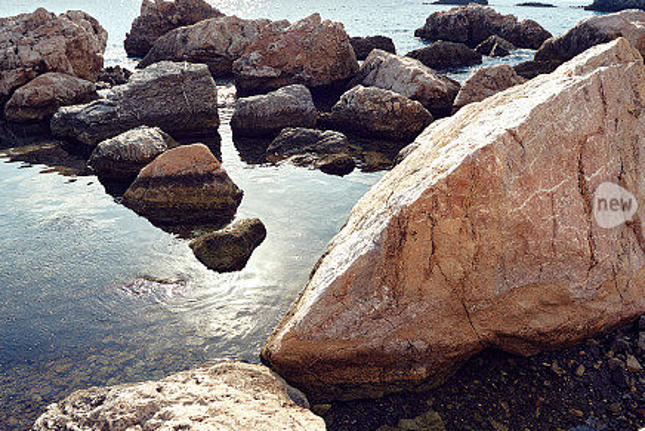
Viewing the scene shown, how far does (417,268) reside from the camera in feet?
17.5

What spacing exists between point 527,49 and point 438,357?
3908cm

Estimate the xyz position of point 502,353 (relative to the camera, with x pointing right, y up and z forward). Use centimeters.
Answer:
(214, -163, 584)

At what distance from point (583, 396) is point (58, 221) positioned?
9.85m

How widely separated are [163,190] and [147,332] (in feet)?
15.1

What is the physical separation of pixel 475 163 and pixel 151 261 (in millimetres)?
5897

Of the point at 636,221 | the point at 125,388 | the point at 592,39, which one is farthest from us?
the point at 592,39

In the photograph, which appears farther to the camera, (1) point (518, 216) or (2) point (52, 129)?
(2) point (52, 129)

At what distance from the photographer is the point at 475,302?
5.40 meters

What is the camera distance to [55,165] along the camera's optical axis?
14094 mm

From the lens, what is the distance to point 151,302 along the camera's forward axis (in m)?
7.41

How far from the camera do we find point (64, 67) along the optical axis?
2149 centimetres

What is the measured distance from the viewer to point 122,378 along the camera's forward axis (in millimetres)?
5917

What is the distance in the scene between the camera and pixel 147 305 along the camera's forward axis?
734cm

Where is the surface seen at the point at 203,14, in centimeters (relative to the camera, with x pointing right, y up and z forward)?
(-855, 1448, 3495)

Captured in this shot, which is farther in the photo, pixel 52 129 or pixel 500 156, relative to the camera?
pixel 52 129

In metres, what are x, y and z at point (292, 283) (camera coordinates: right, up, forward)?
(-0.48, -1.08, 7.87)

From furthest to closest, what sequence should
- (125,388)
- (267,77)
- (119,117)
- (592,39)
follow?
(592,39), (267,77), (119,117), (125,388)

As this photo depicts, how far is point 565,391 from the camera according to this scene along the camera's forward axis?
528cm

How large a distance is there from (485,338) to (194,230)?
6201 mm

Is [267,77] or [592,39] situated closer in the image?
[267,77]

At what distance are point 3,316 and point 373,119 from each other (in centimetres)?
1181

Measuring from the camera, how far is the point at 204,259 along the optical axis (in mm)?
8545
